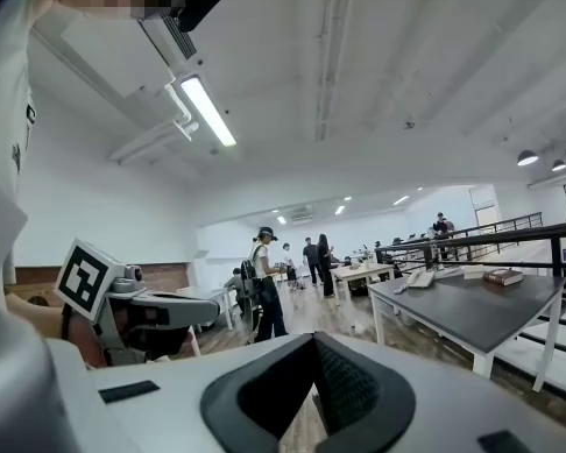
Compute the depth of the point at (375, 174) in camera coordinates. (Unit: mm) 3290
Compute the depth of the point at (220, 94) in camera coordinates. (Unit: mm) 2168
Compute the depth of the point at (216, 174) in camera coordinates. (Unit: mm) 3796
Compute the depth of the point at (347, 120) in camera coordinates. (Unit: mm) 2979
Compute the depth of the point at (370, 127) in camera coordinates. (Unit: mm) 3272
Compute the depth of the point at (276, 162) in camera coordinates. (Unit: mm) 3592
